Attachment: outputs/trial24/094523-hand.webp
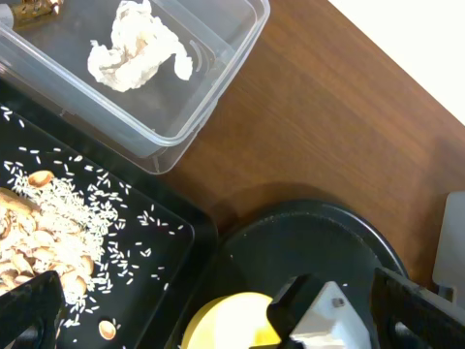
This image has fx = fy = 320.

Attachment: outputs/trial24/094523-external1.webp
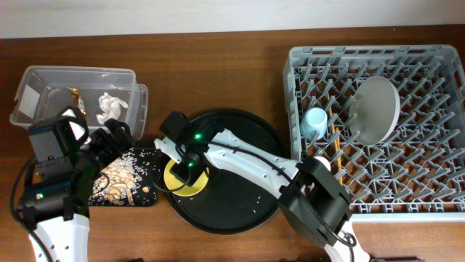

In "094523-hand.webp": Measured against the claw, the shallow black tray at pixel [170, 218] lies left.
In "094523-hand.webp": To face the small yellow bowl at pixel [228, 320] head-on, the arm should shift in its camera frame down.
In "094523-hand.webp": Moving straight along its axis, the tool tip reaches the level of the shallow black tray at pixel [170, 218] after 200 mm.
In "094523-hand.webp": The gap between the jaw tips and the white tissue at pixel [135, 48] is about 264 mm.
